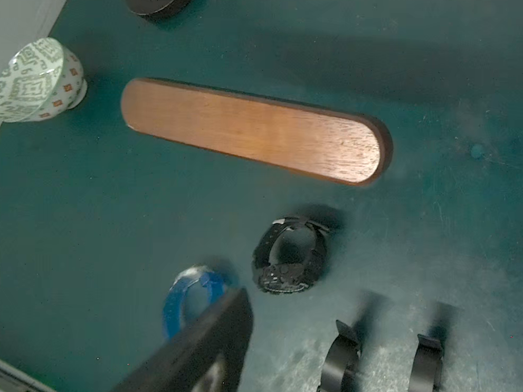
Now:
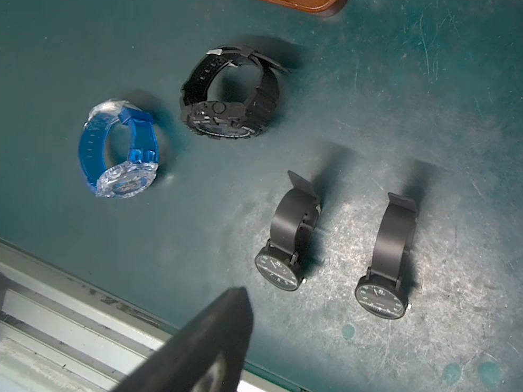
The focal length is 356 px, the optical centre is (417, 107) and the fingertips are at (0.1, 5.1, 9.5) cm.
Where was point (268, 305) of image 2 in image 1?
out of view
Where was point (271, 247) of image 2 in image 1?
out of view
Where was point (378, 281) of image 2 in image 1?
out of view
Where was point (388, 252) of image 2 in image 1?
out of view
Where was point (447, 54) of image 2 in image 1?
[456, 210]
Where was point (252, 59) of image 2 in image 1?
[307, 225]
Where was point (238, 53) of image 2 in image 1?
[296, 221]
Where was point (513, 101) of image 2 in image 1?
[511, 246]
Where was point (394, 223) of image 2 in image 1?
[424, 364]
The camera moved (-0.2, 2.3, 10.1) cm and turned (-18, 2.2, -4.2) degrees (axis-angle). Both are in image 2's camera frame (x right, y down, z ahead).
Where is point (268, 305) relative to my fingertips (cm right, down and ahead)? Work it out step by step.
Match in image 1: out of view, so can't triangulate
Depth by eye: about 30.5 cm
Right of the camera: about -12.9 cm
Down from the camera: about 15.9 cm
From the fingertips = (right, down, depth) - fingertips = (-12.9, 15.9, 30.5) - (0.1, 5.1, 9.5) = (-13.0, 10.8, 21.0) cm
Would the fingertips close on that exact spot? no
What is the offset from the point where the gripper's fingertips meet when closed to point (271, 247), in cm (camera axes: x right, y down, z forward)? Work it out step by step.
Match in image 1: out of view, so can't triangulate
Depth by eye: about 27.7 cm
Right of the camera: about -11.4 cm
Down from the camera: about 10.3 cm
From the fingertips = (right, down, depth) - fingertips = (-11.4, 10.3, 27.7) - (0.1, 5.1, 9.5) = (-11.5, 5.2, 18.2) cm
Would the fingertips close on that exact spot? no
